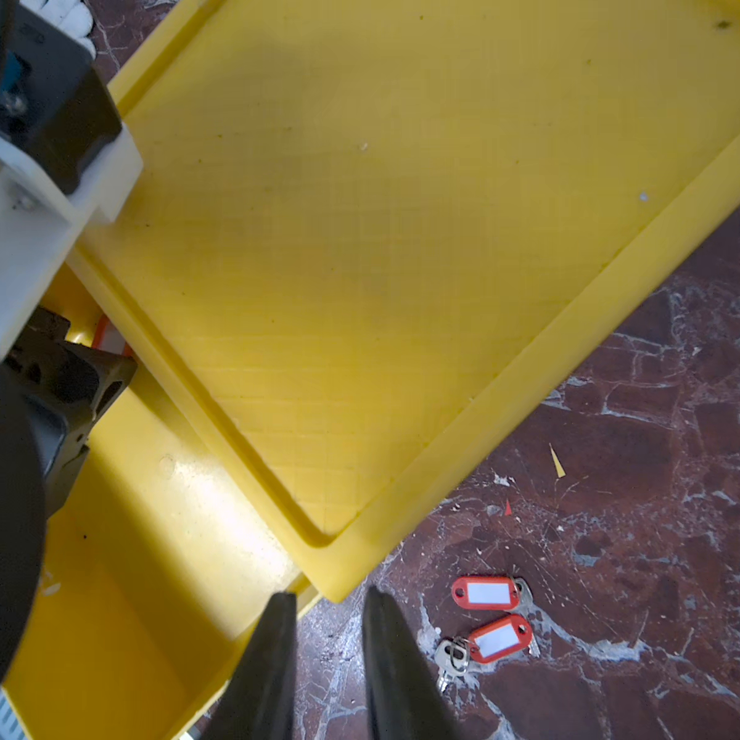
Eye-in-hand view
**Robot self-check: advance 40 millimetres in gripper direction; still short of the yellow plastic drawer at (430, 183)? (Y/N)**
Y

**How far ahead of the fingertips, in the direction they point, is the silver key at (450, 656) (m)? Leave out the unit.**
0.134

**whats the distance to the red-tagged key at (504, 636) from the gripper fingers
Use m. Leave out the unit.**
0.289

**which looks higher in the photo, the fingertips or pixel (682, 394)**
pixel (682, 394)

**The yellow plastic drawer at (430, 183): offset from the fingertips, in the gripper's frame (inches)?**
right 1.2, then up 3.1, then forward 3.2

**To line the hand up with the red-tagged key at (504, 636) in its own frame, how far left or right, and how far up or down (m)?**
right 0.132, then down 0.218

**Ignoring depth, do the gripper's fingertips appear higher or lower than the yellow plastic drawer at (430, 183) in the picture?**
lower

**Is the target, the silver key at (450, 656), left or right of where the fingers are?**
right

